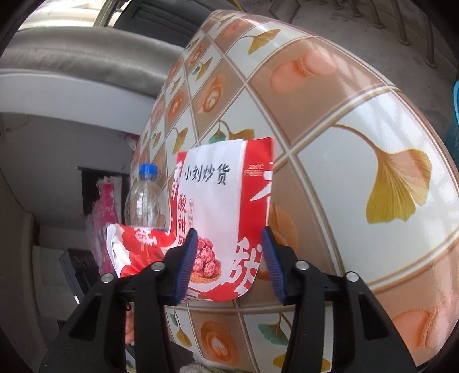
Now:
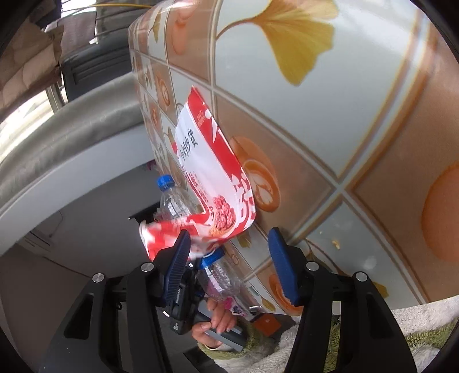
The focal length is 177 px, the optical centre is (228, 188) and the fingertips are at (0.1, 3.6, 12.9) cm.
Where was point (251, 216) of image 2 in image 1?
[245, 284]
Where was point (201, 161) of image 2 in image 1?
[214, 200]
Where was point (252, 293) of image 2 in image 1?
[170, 321]
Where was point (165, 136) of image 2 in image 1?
[172, 131]
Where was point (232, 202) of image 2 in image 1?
[222, 256]
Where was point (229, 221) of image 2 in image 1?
[208, 271]
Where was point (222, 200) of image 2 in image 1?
[207, 245]
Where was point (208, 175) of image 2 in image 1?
[210, 217]
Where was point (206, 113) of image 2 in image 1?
[267, 173]
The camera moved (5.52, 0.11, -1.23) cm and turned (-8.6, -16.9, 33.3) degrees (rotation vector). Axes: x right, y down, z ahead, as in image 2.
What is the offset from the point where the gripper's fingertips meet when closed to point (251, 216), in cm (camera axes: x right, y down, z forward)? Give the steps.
In image 1: (245, 284)
Lens distortion: significant, but it mostly cancels in the depth
Without the rotation = (245, 284) rotated by (8.6, 16.9, -33.3) degrees = (342, 221)
Disparity in x = 342 - 251 = 91 px
Pixels from centre = 342 - 228 = 114 px
Depth = (focal length * move right - pixels from centre * move ahead) / disparity = (177 * 5.52 - 114 * (-1.23)) / 91 = (977.04 - (-140.22)) / 91 = 1117.26 / 91 = 12.3 cm
Right of the camera = (x - centre x) * depth / focal length = (251 - 228) * 12.3 / 177 = 1.6 cm
Down from the camera = (y - centre y) * depth / focal length = (216 - 188) * 12.3 / 177 = 1.9 cm
Offset = (right, down, depth) - fingertips = (1.6, 1.9, 12.3) - (0.1, 3.6, 12.9) = (1.5, -1.7, -0.6) cm
Would closing now pinch that exact spot? no
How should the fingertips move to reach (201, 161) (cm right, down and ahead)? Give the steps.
In image 1: (214, 200)
Lens distortion: small
Without the rotation = (214, 200) rotated by (8.6, 16.9, -33.3) degrees = (265, 165)
Disparity in x = 265 - 201 = 64 px
Pixels from centre = 265 - 228 = 37 px
Depth = (focal length * move right - pixels from centre * move ahead) / disparity = (177 * 5.52 - 37 * (-1.23)) / 64 = (977.04 - (-45.51)) / 64 = 1022.55 / 64 = 16.0 cm
Right of the camera = (x - centre x) * depth / focal length = (201 - 228) * 16.0 / 177 = -2.4 cm
Down from the camera = (y - centre y) * depth / focal length = (161 - 188) * 16.0 / 177 = -2.4 cm
Offset = (right, down, depth) - fingertips = (-2.4, -2.4, 16.0) - (0.1, 3.6, 12.9) = (-2.5, -6.0, 3.1) cm
Would closing now pinch that exact spot? no
